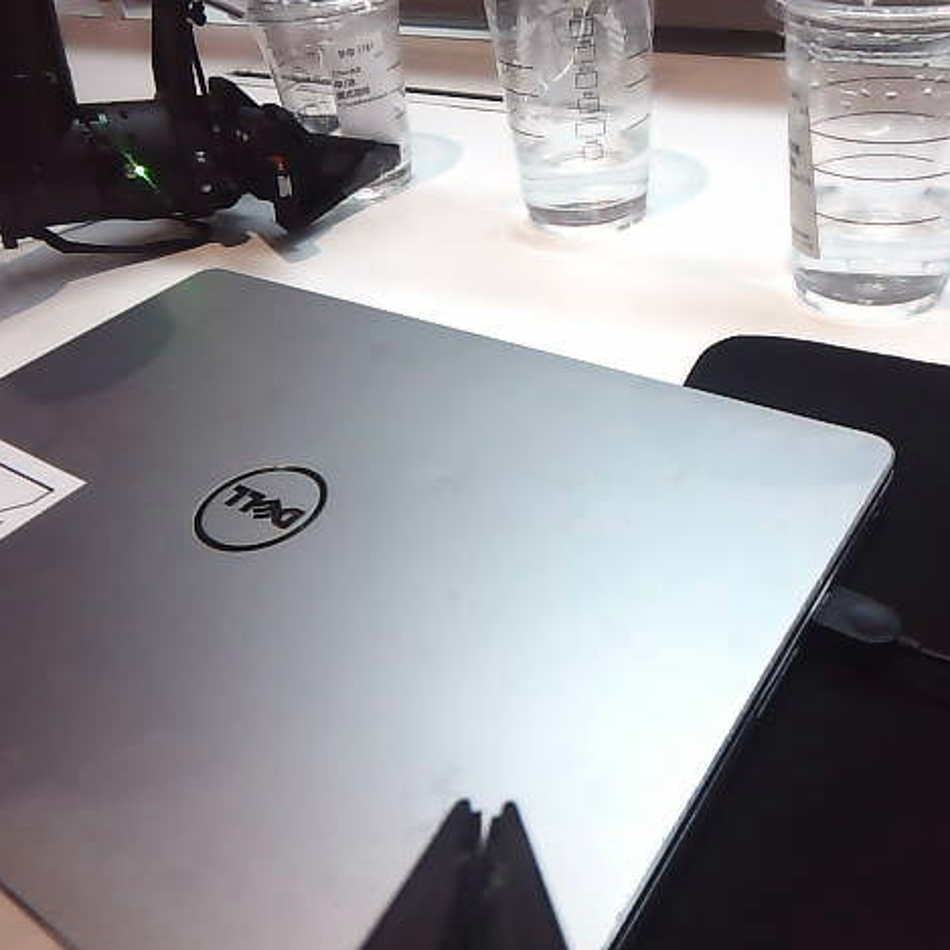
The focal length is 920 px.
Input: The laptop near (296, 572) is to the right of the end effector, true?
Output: No.
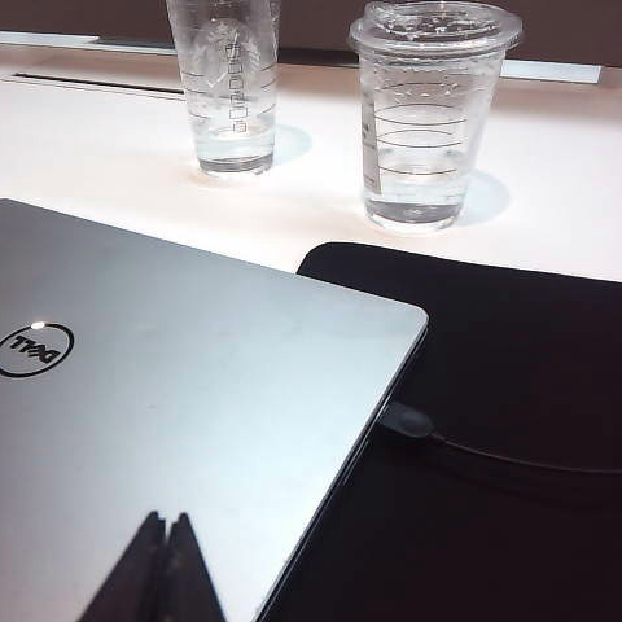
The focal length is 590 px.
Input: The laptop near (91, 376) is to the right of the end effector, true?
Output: No.
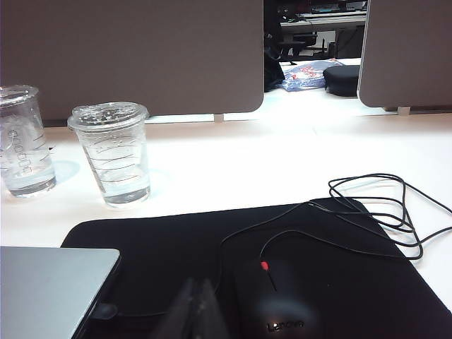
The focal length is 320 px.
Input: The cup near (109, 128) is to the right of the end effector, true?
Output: No.
